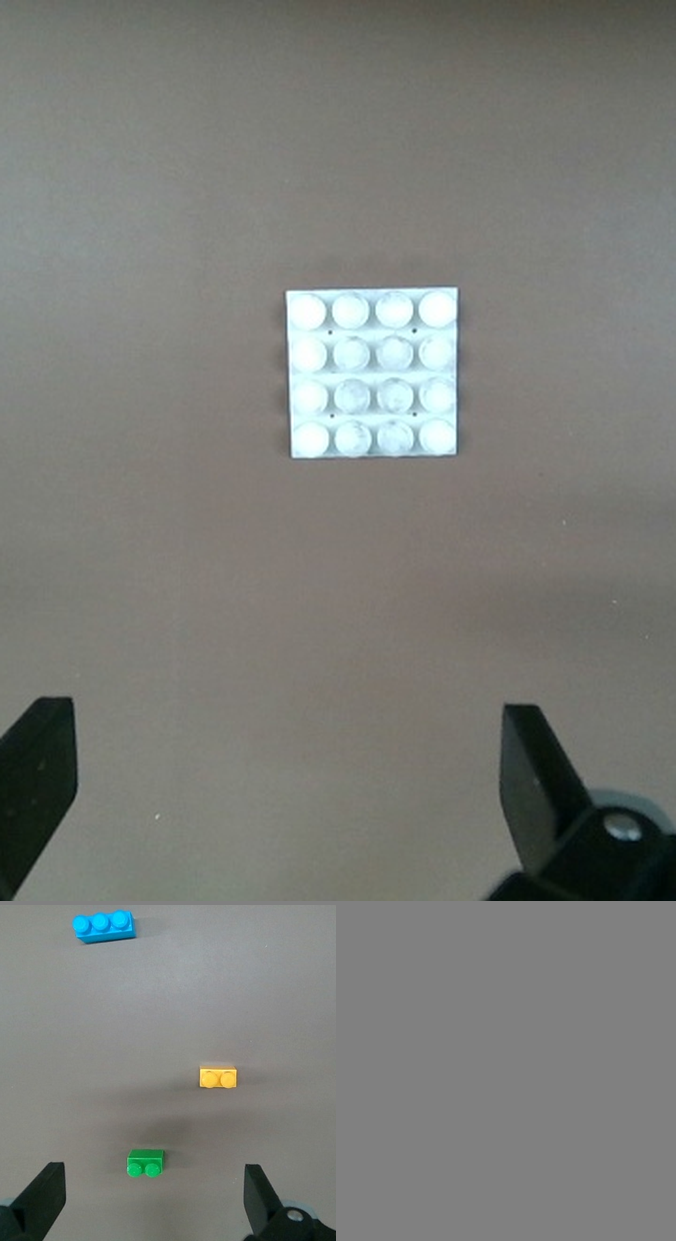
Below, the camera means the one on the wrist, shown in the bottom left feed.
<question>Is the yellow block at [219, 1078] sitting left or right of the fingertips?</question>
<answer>right</answer>
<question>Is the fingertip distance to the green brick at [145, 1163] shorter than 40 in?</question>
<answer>yes</answer>
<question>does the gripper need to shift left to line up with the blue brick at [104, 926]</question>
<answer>yes</answer>
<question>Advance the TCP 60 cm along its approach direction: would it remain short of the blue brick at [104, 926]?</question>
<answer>no</answer>
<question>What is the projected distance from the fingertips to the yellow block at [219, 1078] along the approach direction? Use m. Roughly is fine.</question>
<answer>approximately 0.35 m</answer>
